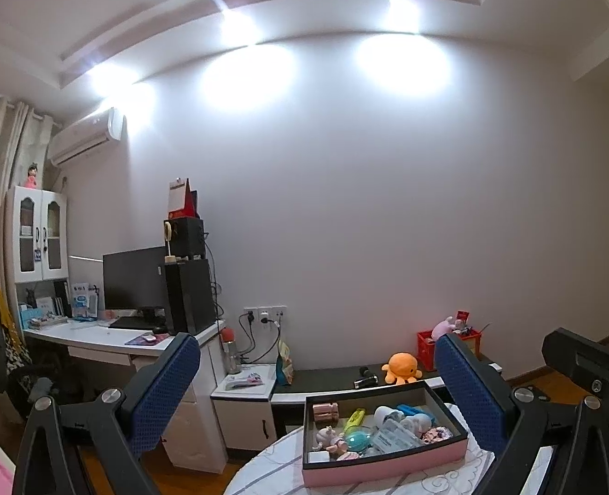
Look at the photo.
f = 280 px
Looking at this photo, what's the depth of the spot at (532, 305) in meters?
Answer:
Around 1.42 meters.
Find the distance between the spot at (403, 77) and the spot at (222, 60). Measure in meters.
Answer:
Around 1.25 meters.
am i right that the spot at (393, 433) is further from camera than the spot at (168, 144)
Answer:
No.
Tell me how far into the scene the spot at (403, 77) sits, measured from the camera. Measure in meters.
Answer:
Around 1.53 meters.
